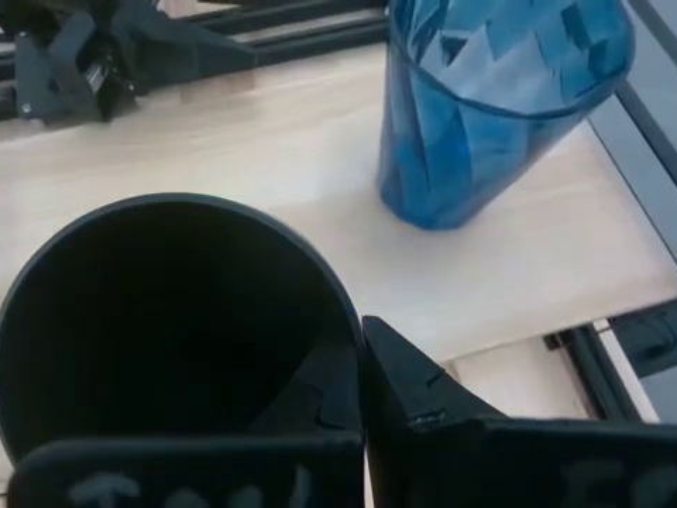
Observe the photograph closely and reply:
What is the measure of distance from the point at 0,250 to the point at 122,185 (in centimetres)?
7.8

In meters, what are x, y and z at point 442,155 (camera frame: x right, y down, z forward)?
(0.044, -0.042, 0.199)

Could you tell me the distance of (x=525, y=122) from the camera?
167mm

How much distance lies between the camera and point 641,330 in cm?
69.9

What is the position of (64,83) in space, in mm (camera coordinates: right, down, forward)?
(-158, -98, 249)

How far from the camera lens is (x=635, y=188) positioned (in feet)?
0.954

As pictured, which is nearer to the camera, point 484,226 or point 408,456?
point 408,456

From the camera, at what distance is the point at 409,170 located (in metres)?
0.223

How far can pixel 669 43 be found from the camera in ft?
5.991

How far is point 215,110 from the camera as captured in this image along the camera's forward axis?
297 mm

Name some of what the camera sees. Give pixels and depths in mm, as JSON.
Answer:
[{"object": "cup", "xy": [322, 395], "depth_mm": 67}]

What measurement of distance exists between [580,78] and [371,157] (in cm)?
12.4

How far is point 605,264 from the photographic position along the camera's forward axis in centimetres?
27.3

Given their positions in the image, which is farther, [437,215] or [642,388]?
[642,388]

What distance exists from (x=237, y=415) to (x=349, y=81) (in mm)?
241

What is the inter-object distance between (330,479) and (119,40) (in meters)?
0.287

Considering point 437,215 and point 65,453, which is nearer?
point 65,453

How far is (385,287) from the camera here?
259 mm
